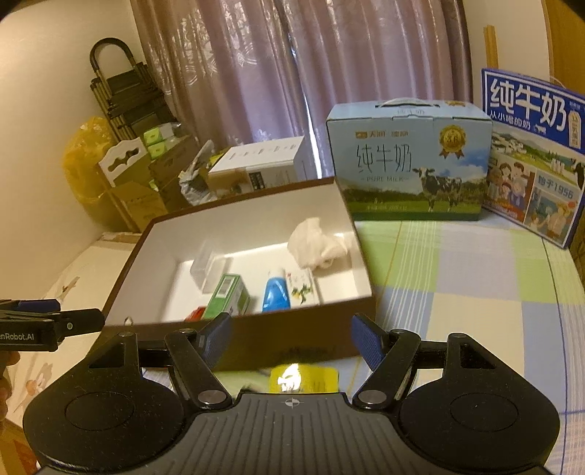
Question: Does point x=312, y=50 or the checked counter at x=475, y=292 sit farther from the camera?
(1) point x=312, y=50 (2) the checked counter at x=475, y=292
Answer: 1

Question: Does point x=369, y=386 or point x=124, y=79 sit farther from the camera?
(1) point x=124, y=79 (2) point x=369, y=386
Answer: 1

Question: Does point x=459, y=279 or point x=215, y=230 sit farther from the camera?
(1) point x=215, y=230 (2) point x=459, y=279
Answer: 1

Question: Does point x=117, y=111 or point x=139, y=384 sit farther from the camera?
(1) point x=117, y=111 (2) point x=139, y=384
Answer: 1

Question: Now find how far the checked counter at x=475, y=292 is from point x=215, y=230.
(1) 8 inches (2) 17 inches (3) 36 inches (4) 75 inches
Answer: 2

Question: I need the actual distance from point x=459, y=279 to point x=139, y=384, not the on-screen one.
(1) 75 inches (2) 35 inches (3) 16 inches
Answer: 3

Question: If you measured straight from point x=117, y=111 to point x=369, y=386 with a ruler, what would you get?
(1) 74 inches (2) 46 inches
Answer: 1

